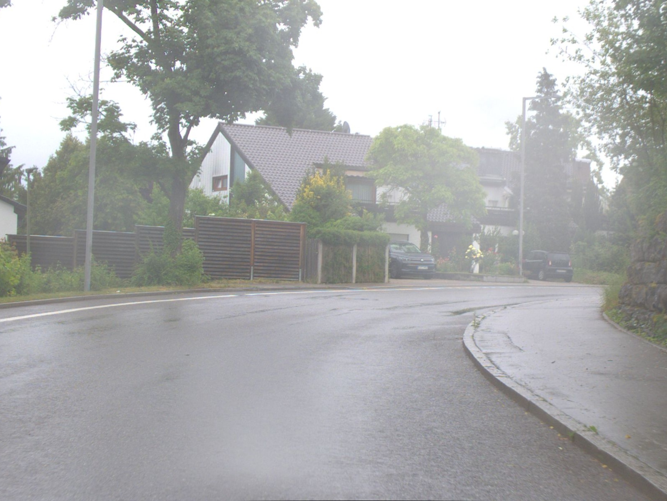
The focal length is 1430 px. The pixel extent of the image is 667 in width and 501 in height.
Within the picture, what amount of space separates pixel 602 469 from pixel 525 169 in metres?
68.8

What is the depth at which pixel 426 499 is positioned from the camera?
821cm

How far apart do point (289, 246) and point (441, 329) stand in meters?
25.9

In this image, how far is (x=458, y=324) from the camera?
2494 cm

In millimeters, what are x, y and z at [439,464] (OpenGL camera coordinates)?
(704, -1406, -9473)

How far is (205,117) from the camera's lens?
139ft

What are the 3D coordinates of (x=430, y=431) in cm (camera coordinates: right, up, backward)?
(75, -139, -1107)

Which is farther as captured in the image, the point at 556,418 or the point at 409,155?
the point at 409,155

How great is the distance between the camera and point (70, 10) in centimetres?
4095

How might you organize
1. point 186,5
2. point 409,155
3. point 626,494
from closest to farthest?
point 626,494 < point 186,5 < point 409,155

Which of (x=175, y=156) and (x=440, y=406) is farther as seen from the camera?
(x=175, y=156)

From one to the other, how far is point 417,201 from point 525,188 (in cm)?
1018

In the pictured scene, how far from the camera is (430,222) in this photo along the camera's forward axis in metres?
65.3

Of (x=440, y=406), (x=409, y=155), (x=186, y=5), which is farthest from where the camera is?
(x=409, y=155)

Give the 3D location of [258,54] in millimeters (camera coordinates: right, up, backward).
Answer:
(-2087, 5385, -39592)

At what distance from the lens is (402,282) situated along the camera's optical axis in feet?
172

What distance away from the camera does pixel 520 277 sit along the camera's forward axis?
205ft

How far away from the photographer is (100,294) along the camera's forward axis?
33168mm

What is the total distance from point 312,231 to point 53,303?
792 inches

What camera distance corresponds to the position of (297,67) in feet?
136

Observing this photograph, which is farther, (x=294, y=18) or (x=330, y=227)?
(x=330, y=227)

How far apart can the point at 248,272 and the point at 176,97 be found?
9060 millimetres

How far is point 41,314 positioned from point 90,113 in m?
16.0
